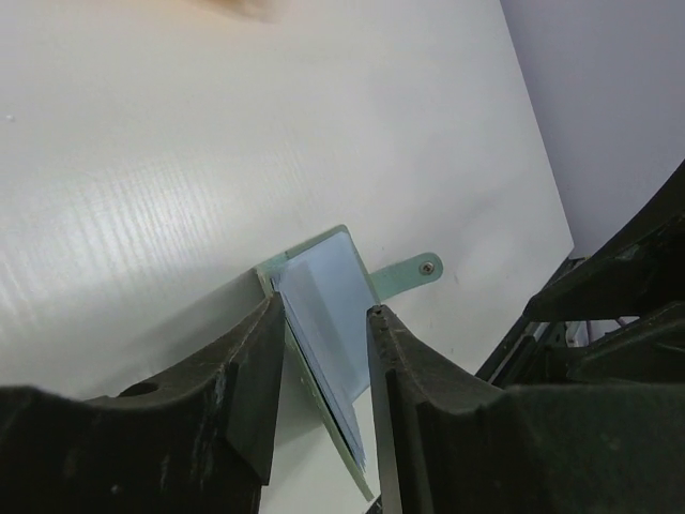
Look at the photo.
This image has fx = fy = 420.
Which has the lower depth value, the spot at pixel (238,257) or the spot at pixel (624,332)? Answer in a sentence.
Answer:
Of the spot at pixel (238,257) and the spot at pixel (624,332), the shallower in depth is the spot at pixel (624,332).
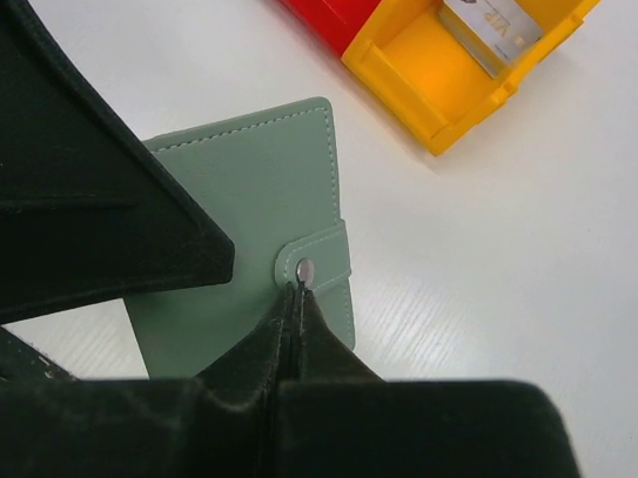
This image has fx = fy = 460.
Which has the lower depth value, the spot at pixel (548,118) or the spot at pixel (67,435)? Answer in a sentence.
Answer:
Of the spot at pixel (548,118) and the spot at pixel (67,435), the shallower in depth is the spot at pixel (67,435).
